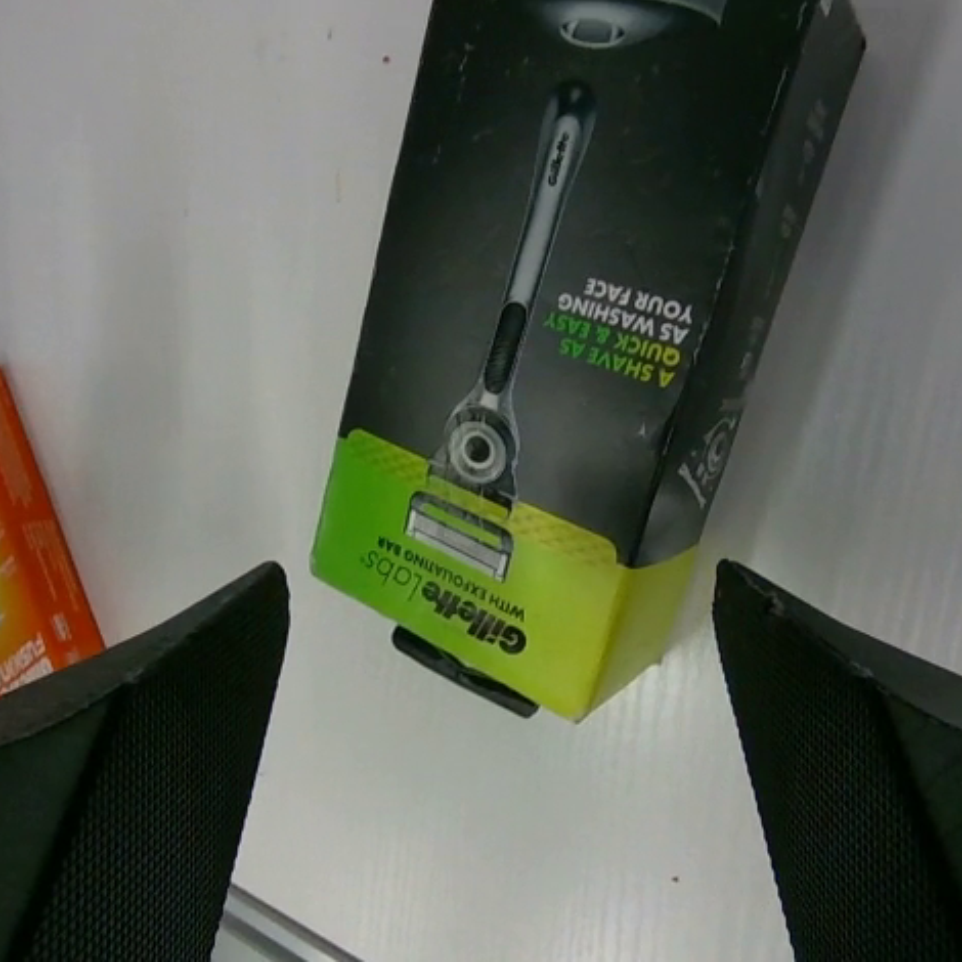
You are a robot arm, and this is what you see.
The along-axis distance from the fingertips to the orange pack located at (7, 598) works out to 0.13 m.
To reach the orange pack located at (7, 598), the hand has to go left.
